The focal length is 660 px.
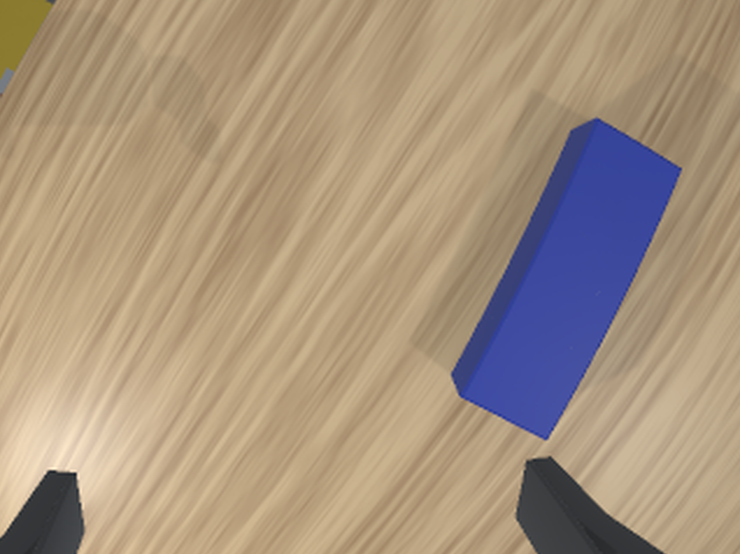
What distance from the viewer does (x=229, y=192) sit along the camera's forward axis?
13.23 inches

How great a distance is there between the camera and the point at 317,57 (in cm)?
32.9

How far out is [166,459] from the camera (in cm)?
34.9

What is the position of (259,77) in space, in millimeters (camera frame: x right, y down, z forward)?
(-55, -104, 331)

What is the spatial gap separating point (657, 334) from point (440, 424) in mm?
128

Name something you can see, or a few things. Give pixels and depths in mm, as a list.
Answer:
- block [566,278]: 290 mm

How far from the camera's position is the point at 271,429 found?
0.346m

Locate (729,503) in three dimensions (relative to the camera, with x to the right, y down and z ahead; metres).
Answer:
(0.220, 0.131, 0.345)

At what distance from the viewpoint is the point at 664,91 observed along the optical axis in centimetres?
32.6

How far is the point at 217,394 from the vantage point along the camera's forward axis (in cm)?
34.5

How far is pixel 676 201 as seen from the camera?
33.1 centimetres

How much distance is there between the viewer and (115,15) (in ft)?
1.078
